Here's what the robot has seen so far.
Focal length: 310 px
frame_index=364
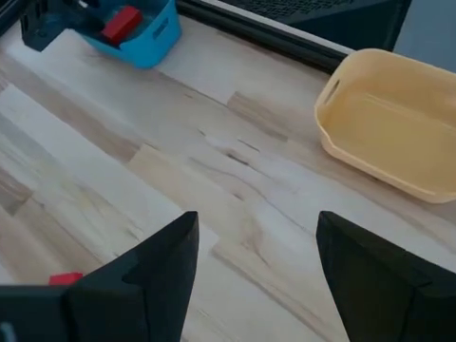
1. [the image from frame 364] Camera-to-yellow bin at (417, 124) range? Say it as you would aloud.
thirty-one centimetres
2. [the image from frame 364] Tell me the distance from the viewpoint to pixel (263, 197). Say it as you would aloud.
thirty-two centimetres
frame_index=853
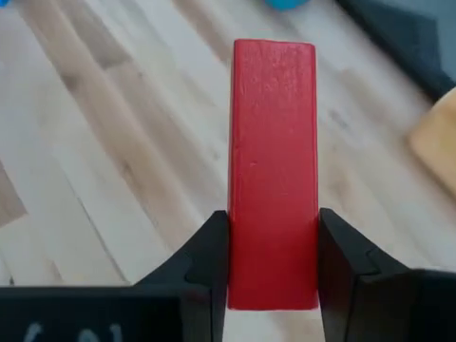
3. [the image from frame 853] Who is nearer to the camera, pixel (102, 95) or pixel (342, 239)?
pixel (342, 239)
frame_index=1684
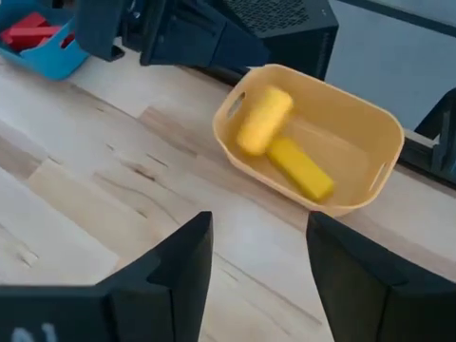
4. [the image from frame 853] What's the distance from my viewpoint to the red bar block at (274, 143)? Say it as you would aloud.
ten centimetres
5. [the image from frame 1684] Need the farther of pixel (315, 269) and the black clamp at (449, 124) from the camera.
the black clamp at (449, 124)
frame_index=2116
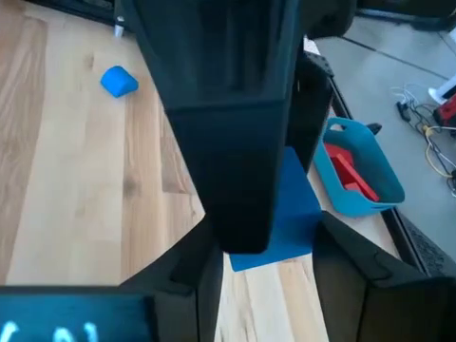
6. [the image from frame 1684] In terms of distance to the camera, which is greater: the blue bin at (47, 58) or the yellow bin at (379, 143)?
the blue bin
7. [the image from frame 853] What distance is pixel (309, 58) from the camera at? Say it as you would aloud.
ten centimetres
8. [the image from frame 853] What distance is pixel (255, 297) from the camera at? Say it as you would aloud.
nine centimetres
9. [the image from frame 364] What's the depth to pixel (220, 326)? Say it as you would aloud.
twenty-eight centimetres
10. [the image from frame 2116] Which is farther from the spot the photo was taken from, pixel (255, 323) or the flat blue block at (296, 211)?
pixel (255, 323)
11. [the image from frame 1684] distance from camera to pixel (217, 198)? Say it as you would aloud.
thirty-one centimetres
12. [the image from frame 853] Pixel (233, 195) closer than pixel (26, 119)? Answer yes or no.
yes
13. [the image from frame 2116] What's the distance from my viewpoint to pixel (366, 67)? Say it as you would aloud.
three hundred forty-seven centimetres
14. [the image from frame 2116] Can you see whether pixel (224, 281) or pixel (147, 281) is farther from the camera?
pixel (224, 281)
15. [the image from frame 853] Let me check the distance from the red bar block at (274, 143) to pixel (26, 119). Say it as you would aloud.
thirty-one centimetres
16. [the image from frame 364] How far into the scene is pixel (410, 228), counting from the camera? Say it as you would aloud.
twenty-eight centimetres
